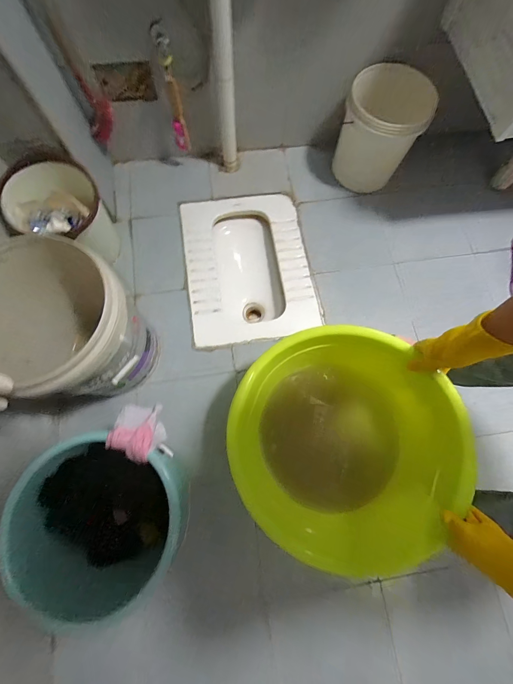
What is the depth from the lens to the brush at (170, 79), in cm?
83.5
